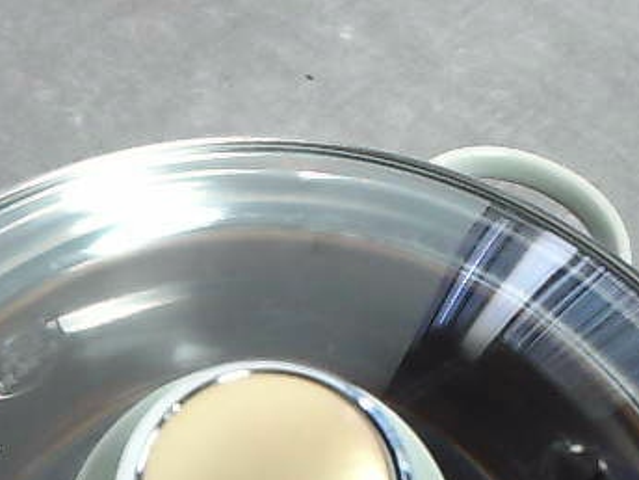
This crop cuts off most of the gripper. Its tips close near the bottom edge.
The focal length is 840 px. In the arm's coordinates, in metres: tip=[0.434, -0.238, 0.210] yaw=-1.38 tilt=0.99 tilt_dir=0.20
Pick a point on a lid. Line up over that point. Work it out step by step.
Lid: at (132, 268)
Where the gripper would land: (263, 467)
Gap right in the picture ≈ -0.037 m
Gap up in the picture ≈ 0.086 m
Picture right, in the arm's axes = (cos(yaw), sin(yaw)) = (cos(-1.38), sin(-1.38)) = (0.190, -0.982)
Picture up, in the arm's axes = (-sin(yaw), cos(yaw)) = (0.982, 0.190)
Move = gap right × picture right + gap up × picture up = -0.037 × (0.190, -0.982) + 0.086 × (0.982, 0.190) = (0.077, 0.053) m
Goal = tip + move = (0.434, -0.238) + (0.077, 0.053) = (0.511, -0.185) m
Length of the move = √(0.077² + 0.053²) = 0.093 m
Lined up to begin with (within 0.02 m)? 0.093 ≥ 0.02, so no
